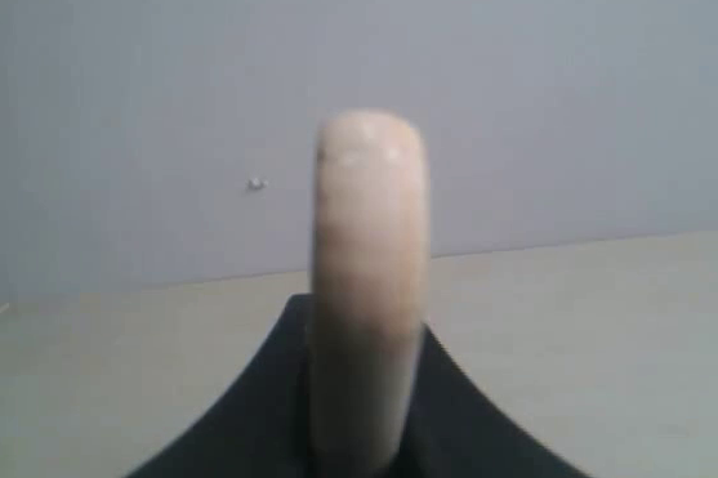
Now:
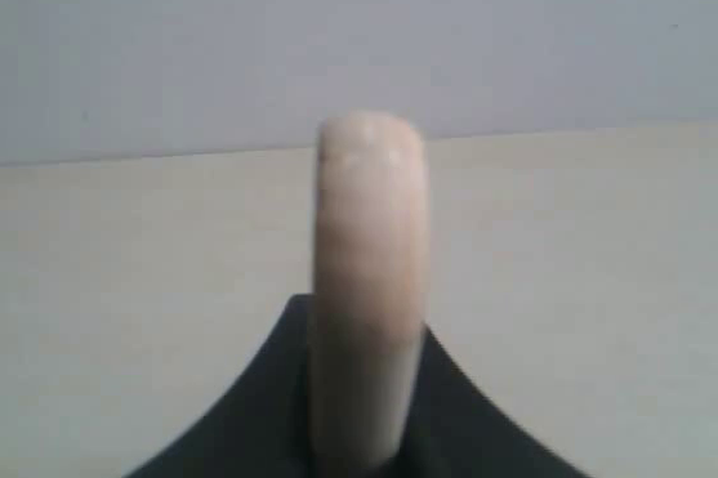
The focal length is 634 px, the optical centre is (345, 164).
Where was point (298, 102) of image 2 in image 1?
[495, 212]
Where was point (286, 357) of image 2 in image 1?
on the gripper
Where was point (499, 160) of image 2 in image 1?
[671, 250]
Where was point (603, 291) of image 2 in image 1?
out of view
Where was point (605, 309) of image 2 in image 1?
out of view
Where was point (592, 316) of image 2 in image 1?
out of view
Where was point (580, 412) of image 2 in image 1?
out of view
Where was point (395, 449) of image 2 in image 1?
on the gripper
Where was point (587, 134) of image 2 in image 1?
out of view
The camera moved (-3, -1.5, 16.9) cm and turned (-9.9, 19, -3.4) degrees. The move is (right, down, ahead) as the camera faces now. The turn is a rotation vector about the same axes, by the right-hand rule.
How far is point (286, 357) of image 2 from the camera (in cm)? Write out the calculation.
Match in image 1: it moves with the camera, so can't triangulate
Depth ≈ 9.2 cm
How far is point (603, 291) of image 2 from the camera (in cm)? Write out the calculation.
Match in image 1: out of view, so can't triangulate
Depth ≈ 37.0 cm
